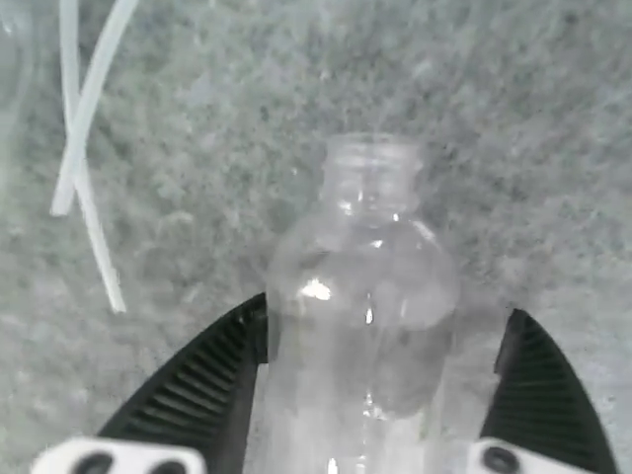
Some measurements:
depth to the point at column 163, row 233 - 116 millimetres
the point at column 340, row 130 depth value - 106 millimetres
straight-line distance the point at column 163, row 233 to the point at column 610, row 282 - 121 millimetres
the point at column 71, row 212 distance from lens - 114 millimetres
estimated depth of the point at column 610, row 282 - 122 millimetres
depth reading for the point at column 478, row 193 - 112 millimetres
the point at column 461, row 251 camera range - 118 millimetres
